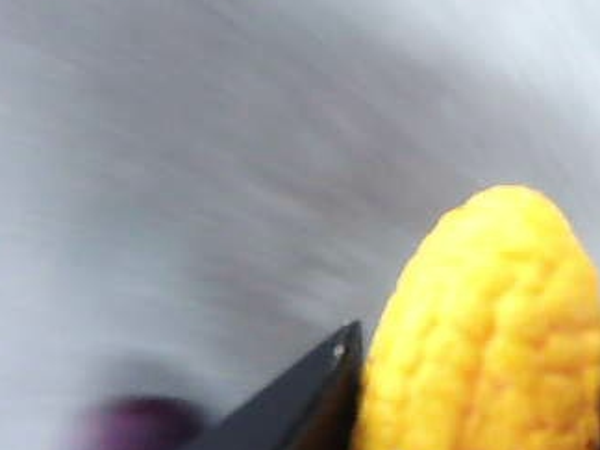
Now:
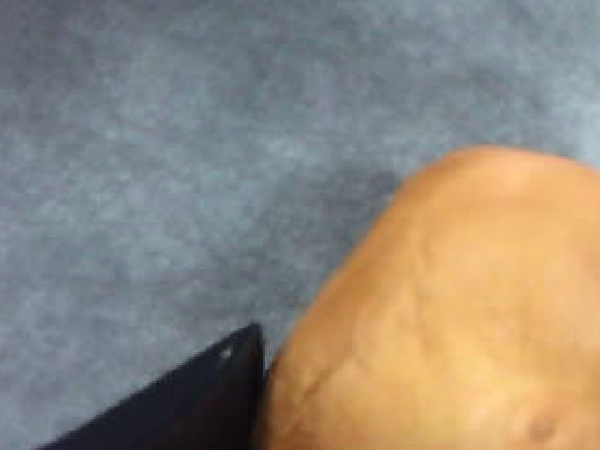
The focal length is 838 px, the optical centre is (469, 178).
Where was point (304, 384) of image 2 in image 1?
moved
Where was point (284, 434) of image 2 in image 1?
moved
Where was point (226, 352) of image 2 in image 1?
on the gripper
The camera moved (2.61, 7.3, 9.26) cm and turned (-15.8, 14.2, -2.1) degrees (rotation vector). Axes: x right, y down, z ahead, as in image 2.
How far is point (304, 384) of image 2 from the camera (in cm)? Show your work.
Match in image 1: it moved, so can't triangulate
Estimated depth ~ 10.6 cm
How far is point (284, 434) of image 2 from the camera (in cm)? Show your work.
Match in image 1: it moved, so can't triangulate
Estimated depth ~ 10.6 cm
